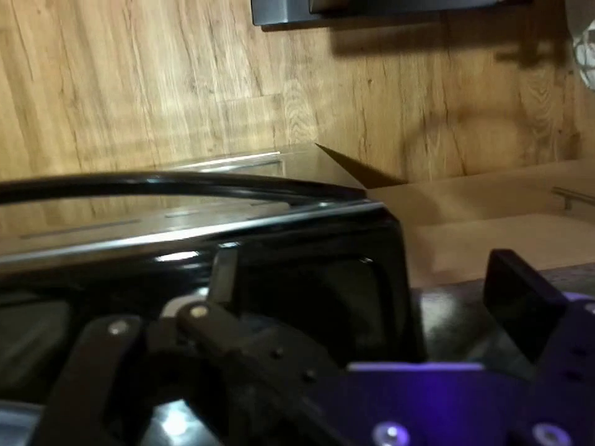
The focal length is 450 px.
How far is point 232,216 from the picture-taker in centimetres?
40.5

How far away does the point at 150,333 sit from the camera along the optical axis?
112mm

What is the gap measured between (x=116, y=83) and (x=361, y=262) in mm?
1011

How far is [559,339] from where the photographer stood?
10.1 cm

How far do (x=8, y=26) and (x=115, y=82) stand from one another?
280 mm

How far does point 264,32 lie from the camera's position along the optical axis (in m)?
1.128

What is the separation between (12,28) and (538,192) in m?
1.258

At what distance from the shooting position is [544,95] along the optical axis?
120.3 cm

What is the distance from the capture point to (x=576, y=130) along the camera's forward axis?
1.228 metres

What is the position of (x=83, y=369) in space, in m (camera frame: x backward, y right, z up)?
(-0.091, -0.043, -0.030)

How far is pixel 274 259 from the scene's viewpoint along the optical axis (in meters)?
0.356

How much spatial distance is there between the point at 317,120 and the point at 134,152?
1.595 ft

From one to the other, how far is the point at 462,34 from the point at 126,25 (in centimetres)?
83.5

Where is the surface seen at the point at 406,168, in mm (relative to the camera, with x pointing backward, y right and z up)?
(-1227, 289, 147)

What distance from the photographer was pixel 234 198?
429 millimetres

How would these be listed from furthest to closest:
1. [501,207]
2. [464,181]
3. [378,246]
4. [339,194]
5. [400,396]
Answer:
[464,181]
[501,207]
[339,194]
[378,246]
[400,396]

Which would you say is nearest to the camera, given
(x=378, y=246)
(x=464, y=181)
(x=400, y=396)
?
(x=400, y=396)

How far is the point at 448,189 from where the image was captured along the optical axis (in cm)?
106.5

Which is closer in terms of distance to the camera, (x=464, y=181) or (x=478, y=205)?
(x=478, y=205)

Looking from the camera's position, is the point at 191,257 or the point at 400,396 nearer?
the point at 400,396

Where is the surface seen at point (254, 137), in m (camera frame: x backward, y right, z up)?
(-1.190, -0.114, 0.225)

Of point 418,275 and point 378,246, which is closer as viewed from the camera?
point 378,246

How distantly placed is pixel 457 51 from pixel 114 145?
914 mm
